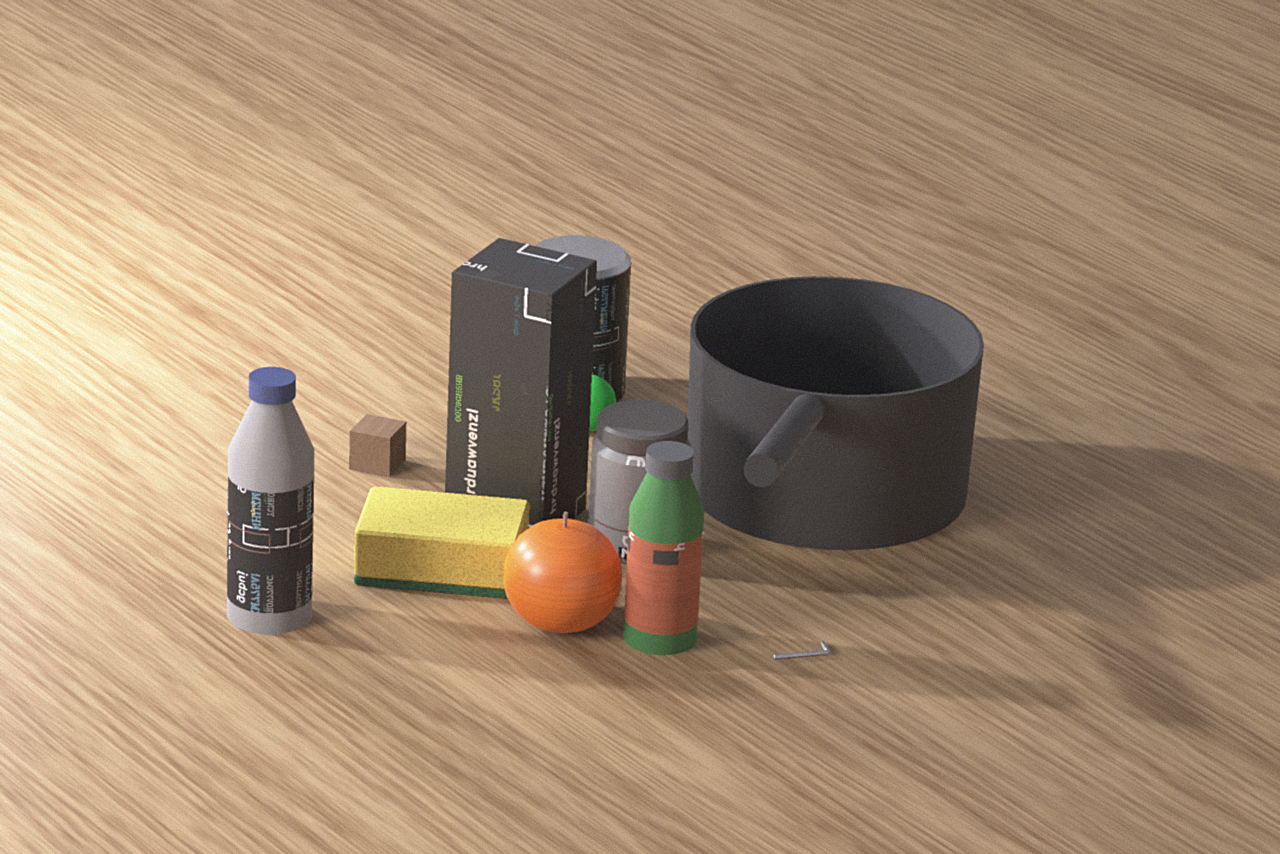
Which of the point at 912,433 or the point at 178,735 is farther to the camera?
the point at 912,433

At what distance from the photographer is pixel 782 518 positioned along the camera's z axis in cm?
310.0

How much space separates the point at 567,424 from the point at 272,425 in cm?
25.1

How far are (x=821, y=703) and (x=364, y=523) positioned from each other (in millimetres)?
333

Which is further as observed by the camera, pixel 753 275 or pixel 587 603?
pixel 753 275

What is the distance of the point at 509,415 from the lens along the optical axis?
3.057 metres

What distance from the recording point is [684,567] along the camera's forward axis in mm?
2934

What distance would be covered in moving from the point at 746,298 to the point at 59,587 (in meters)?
0.534

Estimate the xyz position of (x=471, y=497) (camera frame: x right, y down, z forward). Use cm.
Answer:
(-11.2, 4.7, 306.0)

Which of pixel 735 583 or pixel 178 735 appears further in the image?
pixel 735 583

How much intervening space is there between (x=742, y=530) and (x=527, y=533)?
0.212m

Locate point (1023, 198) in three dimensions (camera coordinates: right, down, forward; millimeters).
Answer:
(306, -182, 3683)

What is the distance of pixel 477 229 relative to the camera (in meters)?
3.575

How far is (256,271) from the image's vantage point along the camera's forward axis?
3482mm

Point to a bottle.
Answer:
(270, 510)

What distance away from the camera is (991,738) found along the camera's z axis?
2877mm

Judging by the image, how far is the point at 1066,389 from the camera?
3.355 meters

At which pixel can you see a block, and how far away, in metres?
[377, 445], 3.166 metres

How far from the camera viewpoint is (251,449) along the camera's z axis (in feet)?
9.547
